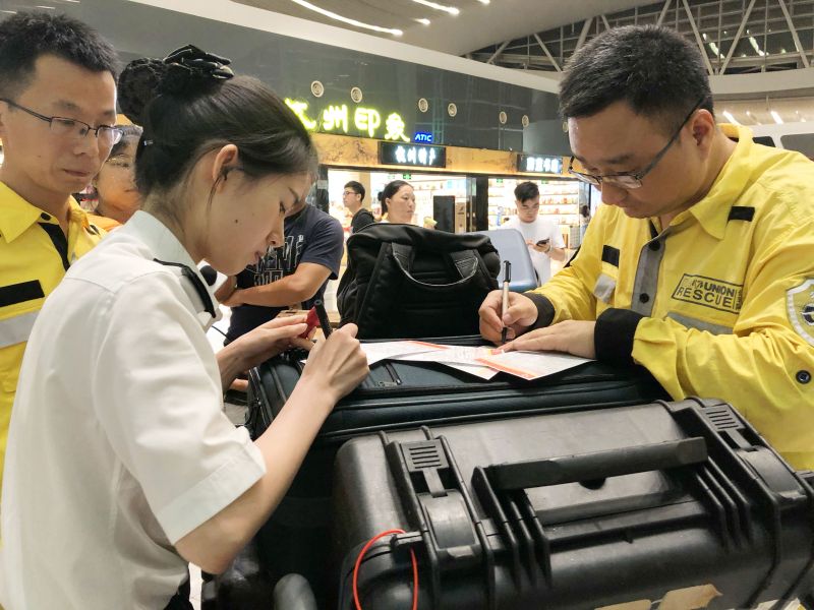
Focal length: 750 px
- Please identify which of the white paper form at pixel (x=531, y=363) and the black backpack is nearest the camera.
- the white paper form
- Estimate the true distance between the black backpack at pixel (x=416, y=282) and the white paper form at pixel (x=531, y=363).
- 0.47 m
